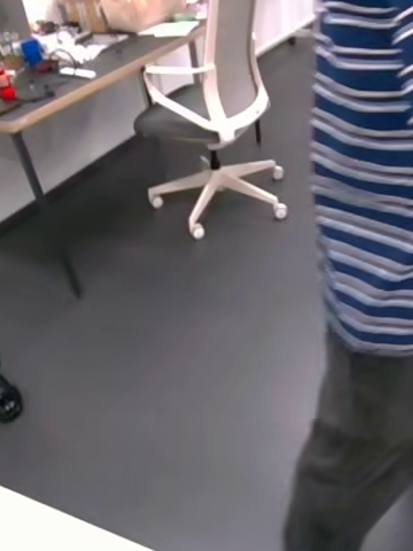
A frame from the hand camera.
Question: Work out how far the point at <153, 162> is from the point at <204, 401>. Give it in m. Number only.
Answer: 1.854

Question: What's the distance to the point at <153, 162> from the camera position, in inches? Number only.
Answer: 122.2

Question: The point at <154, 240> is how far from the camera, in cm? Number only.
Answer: 240.9

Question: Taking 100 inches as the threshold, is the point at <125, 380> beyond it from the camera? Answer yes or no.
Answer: No.

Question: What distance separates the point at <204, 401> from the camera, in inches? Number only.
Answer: 62.2

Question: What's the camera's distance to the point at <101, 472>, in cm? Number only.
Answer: 142.3

